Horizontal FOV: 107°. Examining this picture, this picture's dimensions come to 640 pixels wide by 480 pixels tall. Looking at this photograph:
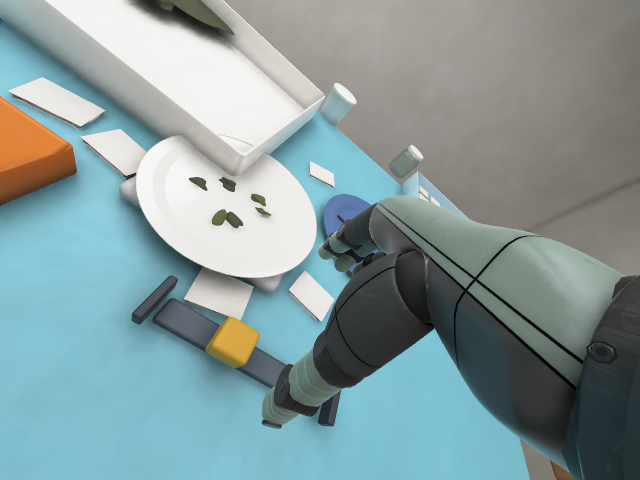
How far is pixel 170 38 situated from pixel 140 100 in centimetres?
36.1

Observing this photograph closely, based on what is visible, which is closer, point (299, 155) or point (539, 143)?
point (299, 155)

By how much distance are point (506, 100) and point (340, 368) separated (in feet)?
8.39

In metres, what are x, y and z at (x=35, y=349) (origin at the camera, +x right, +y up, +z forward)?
(-0.284, -0.109, 0.236)

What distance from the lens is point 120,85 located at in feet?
1.31

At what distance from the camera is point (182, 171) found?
39.9cm

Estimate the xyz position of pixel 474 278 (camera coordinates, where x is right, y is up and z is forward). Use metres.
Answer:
(0.044, -0.011, 0.067)

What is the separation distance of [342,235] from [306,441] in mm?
317

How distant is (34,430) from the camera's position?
0.21 meters

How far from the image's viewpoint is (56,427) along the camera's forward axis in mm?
220

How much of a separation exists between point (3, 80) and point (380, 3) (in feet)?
7.29

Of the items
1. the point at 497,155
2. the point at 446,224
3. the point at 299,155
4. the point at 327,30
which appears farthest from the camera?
the point at 497,155

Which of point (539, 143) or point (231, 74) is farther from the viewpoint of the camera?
point (539, 143)

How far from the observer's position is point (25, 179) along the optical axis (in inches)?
10.97

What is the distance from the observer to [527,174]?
7.030ft

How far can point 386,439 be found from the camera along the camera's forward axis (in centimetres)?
39.8

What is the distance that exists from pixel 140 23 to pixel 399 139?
83.28 inches

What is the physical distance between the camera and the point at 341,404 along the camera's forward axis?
0.39 m

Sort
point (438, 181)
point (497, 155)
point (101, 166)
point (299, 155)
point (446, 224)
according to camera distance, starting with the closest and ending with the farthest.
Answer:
point (446, 224) → point (101, 166) → point (299, 155) → point (497, 155) → point (438, 181)

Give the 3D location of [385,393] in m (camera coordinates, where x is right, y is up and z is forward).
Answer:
(0.123, -0.287, 0.443)

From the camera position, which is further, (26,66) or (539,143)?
(539,143)

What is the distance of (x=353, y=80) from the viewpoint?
2.07 m

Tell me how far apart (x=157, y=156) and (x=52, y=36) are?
0.26 m
